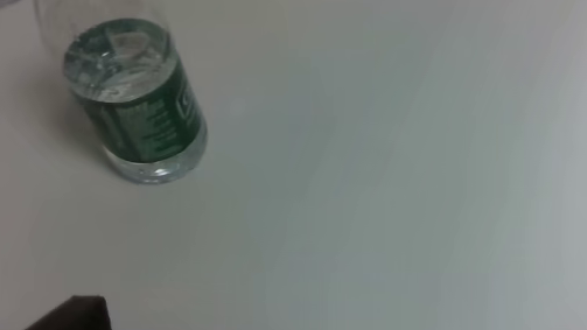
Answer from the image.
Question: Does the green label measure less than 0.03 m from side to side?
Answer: Nope

